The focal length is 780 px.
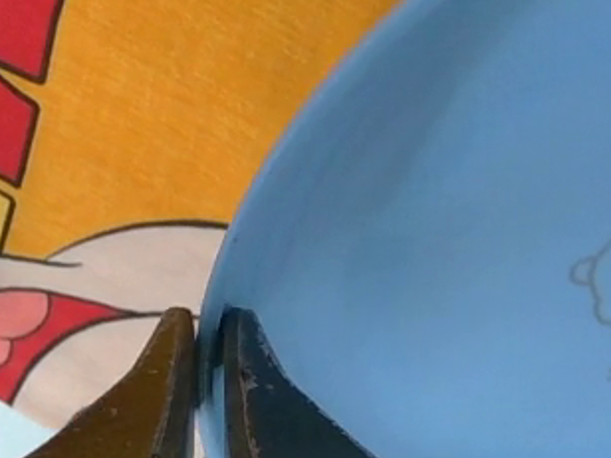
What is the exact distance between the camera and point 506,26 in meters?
0.127

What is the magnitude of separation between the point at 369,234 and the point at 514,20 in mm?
47

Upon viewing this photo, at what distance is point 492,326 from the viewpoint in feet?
0.567

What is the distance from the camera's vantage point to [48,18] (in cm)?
20.5

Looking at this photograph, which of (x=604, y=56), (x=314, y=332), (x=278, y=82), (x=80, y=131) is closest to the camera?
(x=604, y=56)

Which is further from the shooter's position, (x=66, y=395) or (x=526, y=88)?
(x=66, y=395)

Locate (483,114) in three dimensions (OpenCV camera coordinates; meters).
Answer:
(0.031, -0.020, 0.138)

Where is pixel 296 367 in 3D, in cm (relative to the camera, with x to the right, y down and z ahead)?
(-0.2, 2.9, 16.3)

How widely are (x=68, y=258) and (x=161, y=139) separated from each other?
6.2cm

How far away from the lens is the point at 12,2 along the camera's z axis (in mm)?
205

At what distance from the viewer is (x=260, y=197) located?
13.2 centimetres

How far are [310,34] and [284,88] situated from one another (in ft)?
0.052

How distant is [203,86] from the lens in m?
0.203

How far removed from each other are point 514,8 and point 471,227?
0.046 meters

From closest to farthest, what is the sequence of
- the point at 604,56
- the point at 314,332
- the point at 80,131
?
the point at 604,56
the point at 314,332
the point at 80,131

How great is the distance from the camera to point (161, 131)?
21.5cm

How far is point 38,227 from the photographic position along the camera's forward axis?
24.8cm

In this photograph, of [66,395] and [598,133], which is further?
[66,395]

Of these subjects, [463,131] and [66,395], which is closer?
[463,131]

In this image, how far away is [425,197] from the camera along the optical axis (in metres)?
0.149

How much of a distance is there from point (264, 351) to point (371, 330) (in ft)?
0.179

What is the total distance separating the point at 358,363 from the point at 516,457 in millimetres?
55

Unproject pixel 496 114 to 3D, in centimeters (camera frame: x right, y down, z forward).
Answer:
(3.3, -2.0, 13.8)
